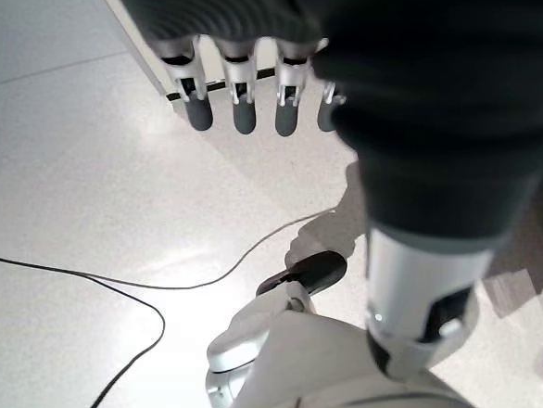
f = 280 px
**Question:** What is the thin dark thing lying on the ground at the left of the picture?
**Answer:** A black cable

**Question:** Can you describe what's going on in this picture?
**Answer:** The camera looks down past a robotic hand, with dark-tipped fingers along the top and a large, blurry black and silver part on the right. Below are pale grey robot body parts and a dark foot-like piece. A thin dark cable trails across the light-coloured floor, where shadows also fall.

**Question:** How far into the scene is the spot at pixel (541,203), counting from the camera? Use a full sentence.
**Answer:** From where the picture was taken, the spot at pixel (541,203) is about 60.3 centimetres away.

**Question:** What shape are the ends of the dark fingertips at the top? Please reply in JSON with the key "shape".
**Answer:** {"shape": "rounded"}

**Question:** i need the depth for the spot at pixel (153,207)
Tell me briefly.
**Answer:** The depth at the spot at pixel (153,207) is 66.8 centimetres.

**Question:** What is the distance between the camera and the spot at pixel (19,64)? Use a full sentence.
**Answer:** The spot at pixel (19,64) is at a depth of 78.1 centimetres.

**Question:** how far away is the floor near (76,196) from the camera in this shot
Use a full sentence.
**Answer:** Along the camera's viewing axis, the floor near (76,196) is 68.3 centimetres out.

